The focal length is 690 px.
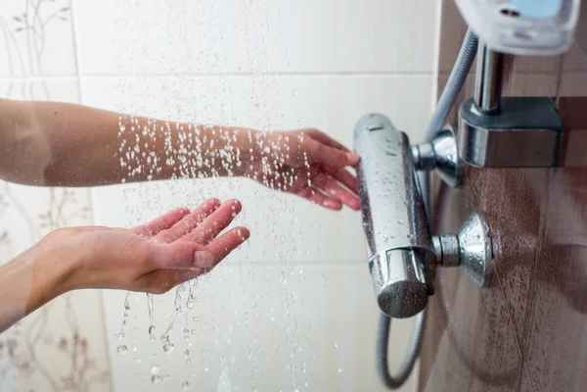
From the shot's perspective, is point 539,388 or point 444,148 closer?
point 539,388

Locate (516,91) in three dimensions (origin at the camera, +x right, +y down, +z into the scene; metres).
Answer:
(0.16, -0.08, 0.50)

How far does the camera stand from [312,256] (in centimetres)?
85

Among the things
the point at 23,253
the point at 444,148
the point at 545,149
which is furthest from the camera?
the point at 444,148

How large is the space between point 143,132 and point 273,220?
0.59 ft

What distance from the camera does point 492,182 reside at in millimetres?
583

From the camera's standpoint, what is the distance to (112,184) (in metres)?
0.74

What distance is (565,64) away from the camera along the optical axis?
41 cm

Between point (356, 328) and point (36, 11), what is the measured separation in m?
0.53

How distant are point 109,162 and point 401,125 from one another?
349 mm

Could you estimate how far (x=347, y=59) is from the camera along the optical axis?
80 cm

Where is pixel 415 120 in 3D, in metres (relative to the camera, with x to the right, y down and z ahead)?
(0.15, -0.09, 0.83)

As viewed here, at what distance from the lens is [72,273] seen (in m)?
0.61

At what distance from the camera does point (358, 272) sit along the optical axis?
853 millimetres

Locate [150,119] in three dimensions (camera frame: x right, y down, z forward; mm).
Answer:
(-153, -82, 734)

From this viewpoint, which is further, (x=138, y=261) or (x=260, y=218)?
(x=260, y=218)

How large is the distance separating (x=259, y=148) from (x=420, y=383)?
1.13 ft

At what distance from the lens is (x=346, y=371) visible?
0.87m

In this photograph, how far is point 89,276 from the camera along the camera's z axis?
63 cm

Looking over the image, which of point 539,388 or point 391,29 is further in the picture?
point 391,29

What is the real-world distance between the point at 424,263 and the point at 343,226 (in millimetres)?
209

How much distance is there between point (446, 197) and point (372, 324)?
0.69ft

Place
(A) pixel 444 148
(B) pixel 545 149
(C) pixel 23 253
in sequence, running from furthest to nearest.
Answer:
(A) pixel 444 148 → (C) pixel 23 253 → (B) pixel 545 149
